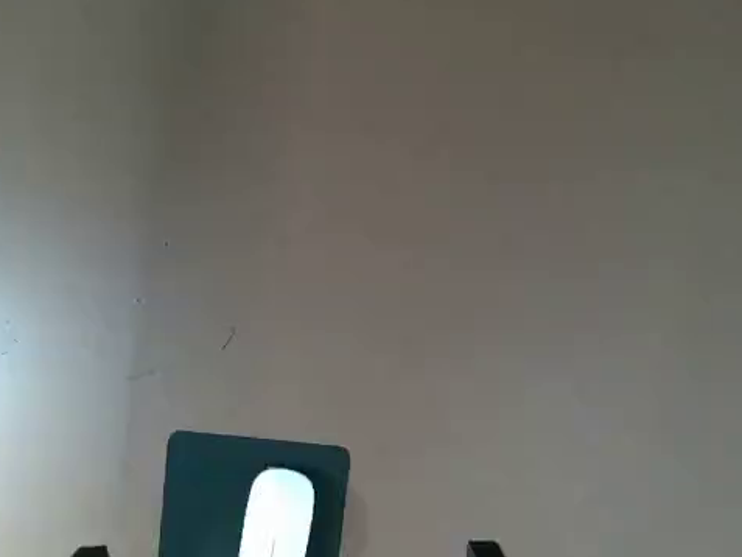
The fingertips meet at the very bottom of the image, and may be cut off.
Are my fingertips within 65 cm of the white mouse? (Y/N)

Y

